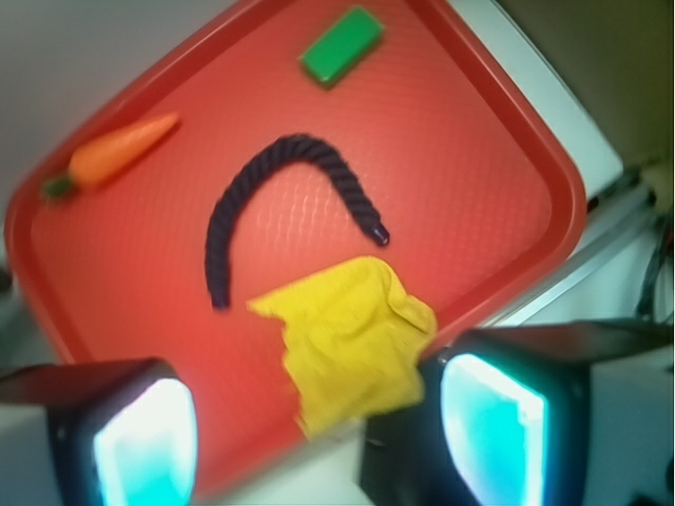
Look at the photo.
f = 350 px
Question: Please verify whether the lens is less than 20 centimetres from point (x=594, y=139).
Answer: no

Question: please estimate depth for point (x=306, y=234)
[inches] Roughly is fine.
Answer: 11 inches

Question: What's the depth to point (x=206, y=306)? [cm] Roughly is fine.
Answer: 28 centimetres

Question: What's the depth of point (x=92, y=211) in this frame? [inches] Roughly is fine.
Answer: 11 inches

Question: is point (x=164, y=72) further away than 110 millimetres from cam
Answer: yes

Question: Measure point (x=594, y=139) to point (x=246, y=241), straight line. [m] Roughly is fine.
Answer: 0.29 metres

